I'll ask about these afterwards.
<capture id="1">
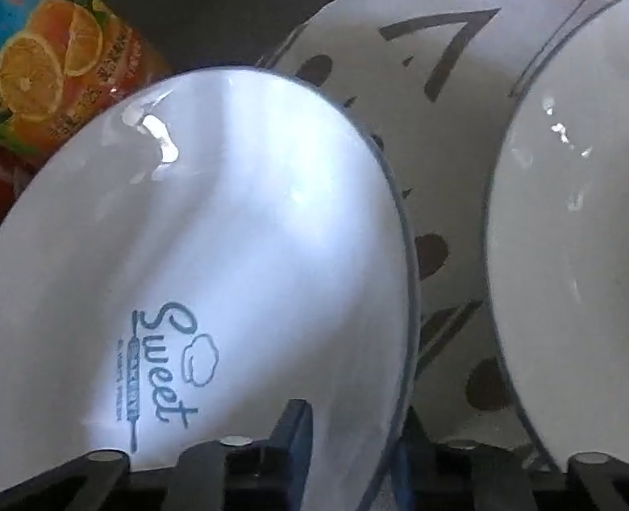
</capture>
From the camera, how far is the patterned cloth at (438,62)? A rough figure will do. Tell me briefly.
Depth: 20 cm.

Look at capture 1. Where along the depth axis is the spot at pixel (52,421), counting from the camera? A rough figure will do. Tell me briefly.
Close to 22 cm.

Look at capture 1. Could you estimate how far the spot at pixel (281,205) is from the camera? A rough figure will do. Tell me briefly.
Somewhere near 21 cm.

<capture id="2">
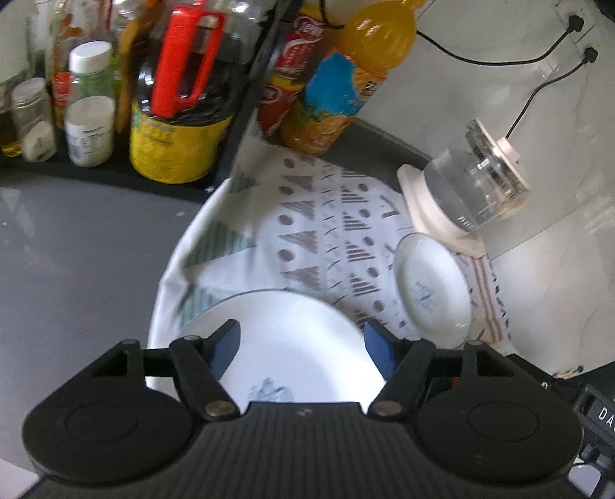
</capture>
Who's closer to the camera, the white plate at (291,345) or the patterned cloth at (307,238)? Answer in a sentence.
That's the white plate.

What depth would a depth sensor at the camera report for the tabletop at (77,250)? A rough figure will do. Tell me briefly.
Looks like 21 cm.

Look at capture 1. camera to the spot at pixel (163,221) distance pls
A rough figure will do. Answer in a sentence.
Its depth is about 24 cm.

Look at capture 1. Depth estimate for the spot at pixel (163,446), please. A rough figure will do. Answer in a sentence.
I'd estimate 20 cm.

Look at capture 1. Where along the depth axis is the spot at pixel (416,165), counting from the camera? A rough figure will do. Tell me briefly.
20 cm.

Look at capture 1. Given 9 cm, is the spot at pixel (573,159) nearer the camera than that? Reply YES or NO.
NO

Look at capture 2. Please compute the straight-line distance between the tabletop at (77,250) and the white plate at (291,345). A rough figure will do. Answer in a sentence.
It comes to 23 cm.

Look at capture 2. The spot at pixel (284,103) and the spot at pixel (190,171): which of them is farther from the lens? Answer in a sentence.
The more distant is the spot at pixel (284,103).

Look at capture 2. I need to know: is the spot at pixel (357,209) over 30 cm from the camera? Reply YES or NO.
YES

